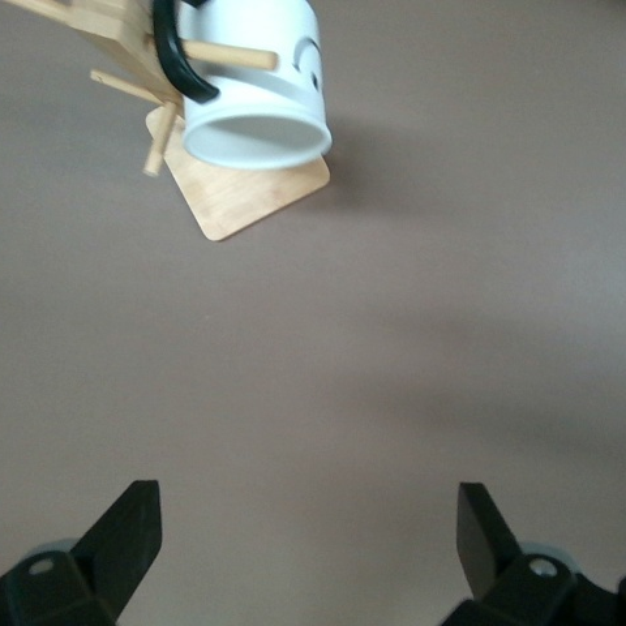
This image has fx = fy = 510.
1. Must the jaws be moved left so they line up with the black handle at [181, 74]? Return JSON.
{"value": true}
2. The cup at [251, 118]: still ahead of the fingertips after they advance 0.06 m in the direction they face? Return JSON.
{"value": true}
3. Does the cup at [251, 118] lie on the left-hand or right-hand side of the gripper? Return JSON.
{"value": "left"}
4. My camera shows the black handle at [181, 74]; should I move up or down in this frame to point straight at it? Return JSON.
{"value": "up"}
